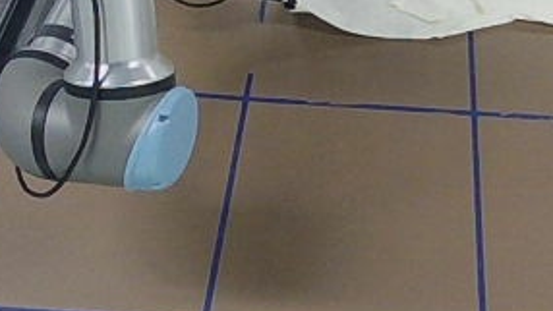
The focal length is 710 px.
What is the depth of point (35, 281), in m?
1.06
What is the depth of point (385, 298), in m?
1.04
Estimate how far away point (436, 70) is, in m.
1.30
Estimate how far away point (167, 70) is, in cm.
76.3
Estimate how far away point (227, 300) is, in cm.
104.3
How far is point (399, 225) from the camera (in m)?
1.11
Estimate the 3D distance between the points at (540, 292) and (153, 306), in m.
0.57
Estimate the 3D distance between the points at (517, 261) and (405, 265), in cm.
17.0
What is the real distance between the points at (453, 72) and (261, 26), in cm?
37.0
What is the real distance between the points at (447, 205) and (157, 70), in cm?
55.7
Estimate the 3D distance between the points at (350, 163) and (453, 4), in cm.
40.9
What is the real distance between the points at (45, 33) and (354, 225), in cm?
52.7
